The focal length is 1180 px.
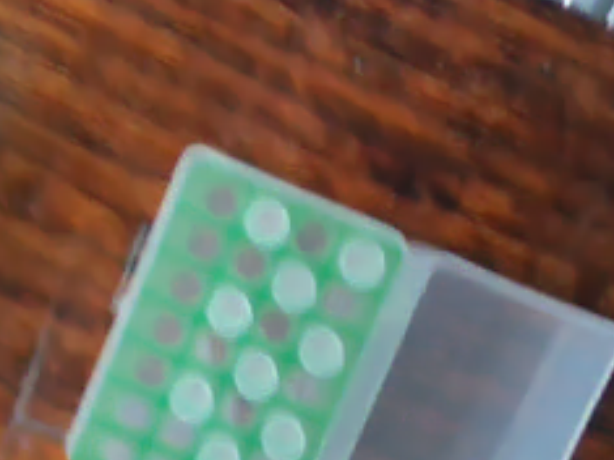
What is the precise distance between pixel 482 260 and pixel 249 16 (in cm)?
15.6

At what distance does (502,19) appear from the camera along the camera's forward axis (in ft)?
1.817

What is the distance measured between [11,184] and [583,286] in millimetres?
272

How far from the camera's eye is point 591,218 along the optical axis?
0.563 metres

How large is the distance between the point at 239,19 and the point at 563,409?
0.736 feet

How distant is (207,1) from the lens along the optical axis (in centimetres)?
54.5

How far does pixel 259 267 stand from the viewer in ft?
1.368

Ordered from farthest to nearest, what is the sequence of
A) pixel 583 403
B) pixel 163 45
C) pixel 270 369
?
pixel 163 45, pixel 583 403, pixel 270 369

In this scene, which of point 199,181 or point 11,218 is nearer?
point 199,181

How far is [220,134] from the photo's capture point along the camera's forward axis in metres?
0.550

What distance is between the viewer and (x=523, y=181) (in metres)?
0.560

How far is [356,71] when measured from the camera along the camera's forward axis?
0.551 meters

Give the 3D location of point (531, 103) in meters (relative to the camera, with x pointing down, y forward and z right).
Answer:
(-0.057, 0.557, 0.102)

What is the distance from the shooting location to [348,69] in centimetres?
55.1

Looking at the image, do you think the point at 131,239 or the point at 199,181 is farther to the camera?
the point at 131,239

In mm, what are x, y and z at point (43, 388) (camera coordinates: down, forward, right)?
(75, 553, -126)

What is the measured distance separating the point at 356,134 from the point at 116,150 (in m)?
0.112

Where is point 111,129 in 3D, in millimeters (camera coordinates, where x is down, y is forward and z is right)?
(-47, 547, -91)

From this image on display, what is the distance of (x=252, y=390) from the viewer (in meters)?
0.413

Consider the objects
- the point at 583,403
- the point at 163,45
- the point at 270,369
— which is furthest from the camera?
the point at 163,45

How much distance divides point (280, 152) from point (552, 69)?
0.422ft

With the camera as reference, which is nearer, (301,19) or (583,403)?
(583,403)

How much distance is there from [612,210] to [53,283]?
26.3cm
